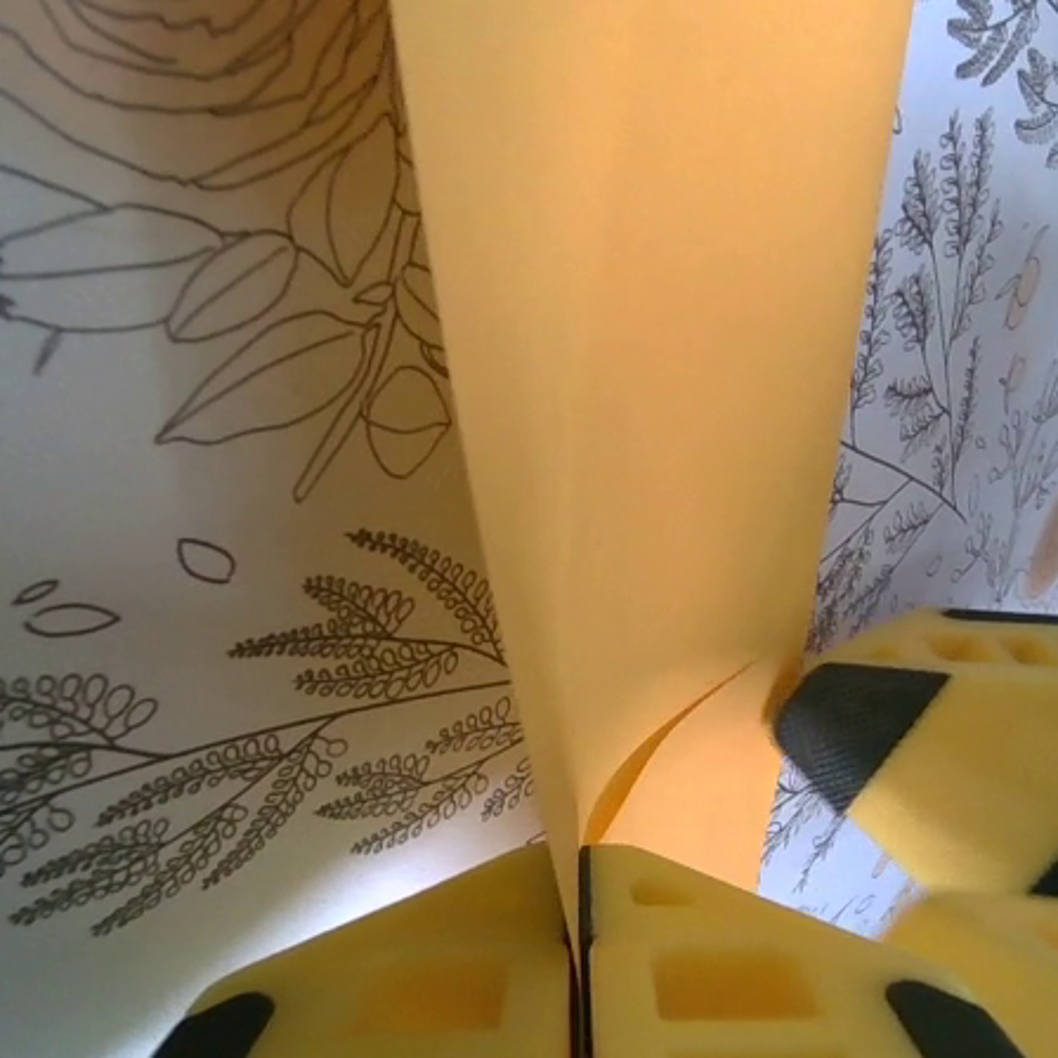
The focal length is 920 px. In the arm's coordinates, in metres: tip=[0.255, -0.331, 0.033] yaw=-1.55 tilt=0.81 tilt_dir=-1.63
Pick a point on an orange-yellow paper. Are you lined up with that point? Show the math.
Orange-yellow paper: at (650, 157)
Going straight down, the gripper lands at: (462, 800)
Gap right in the picture ≈ 0.026 m
Gap up in the picture ≈ 0.065 m
Picture right, in the arm's axes = (cos(yaw), sin(yaw)) = (cos(-1.55), sin(-1.55)) = (0.021, -1.000)
Picture up, in the arm's axes = (-sin(yaw), cos(yaw)) = (1.000, 0.021)
Move = gap right · picture right + gap up · picture up = 0.026 · (0.021, -1.000) + 0.065 · (1.000, 0.021) = (0.066, -0.025) m
New position = tip + move = (0.255, -0.331) + (0.066, -0.025) = (0.321, -0.356) m
Length of the move = √(0.066² + (-0.025)²) = 0.071 m
Lined up (within 0.02 m)? 0.071 ≥ 0.02, so no
